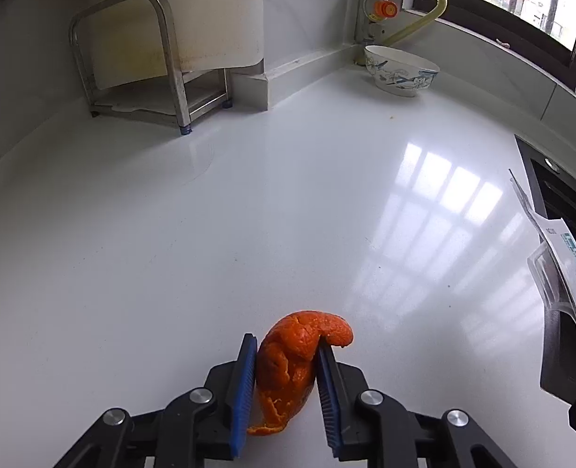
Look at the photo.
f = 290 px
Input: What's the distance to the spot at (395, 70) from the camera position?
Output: 33.5 centimeters.
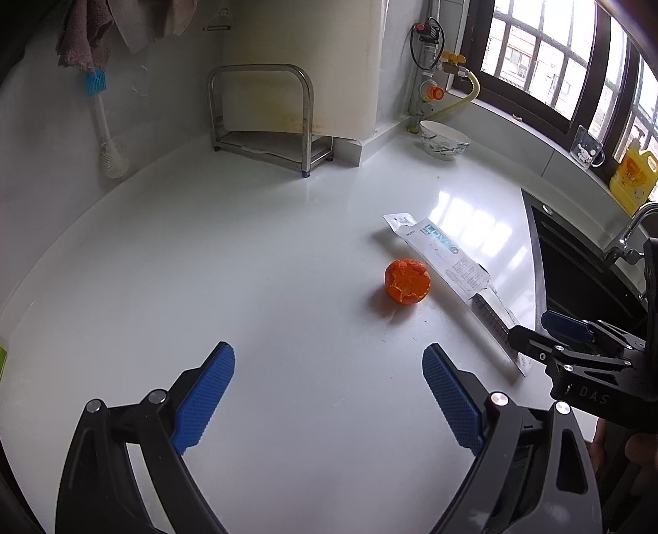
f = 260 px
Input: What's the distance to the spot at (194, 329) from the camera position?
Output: 19.7 centimeters.
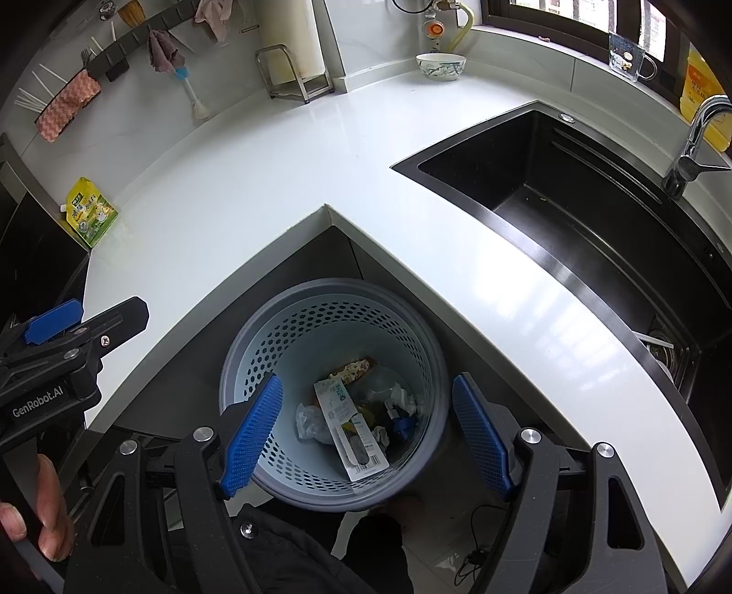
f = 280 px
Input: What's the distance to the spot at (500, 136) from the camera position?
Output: 37.1 centimeters.
